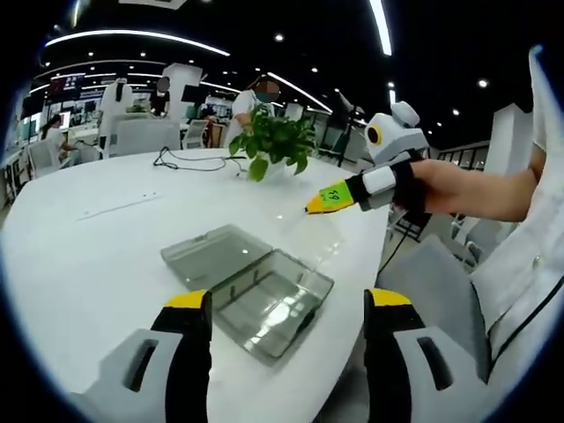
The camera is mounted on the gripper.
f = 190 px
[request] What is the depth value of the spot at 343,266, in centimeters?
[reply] Looking through the camera, the spot at 343,266 is about 38.5 centimeters away.
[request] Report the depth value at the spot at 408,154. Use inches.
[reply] The z-distance from the camera to the spot at 408,154 is 6.7 inches.
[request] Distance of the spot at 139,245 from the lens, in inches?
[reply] Relative to the camera, the spot at 139,245 sits at a depth of 10.6 inches.
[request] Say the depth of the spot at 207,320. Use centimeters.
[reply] The distance from the camera to the spot at 207,320 is 8.2 centimeters.
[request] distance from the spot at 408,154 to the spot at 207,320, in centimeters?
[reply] The straight-line distance between the spot at 408,154 and the spot at 207,320 is 23.5 centimeters.
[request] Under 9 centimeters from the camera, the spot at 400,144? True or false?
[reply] False.
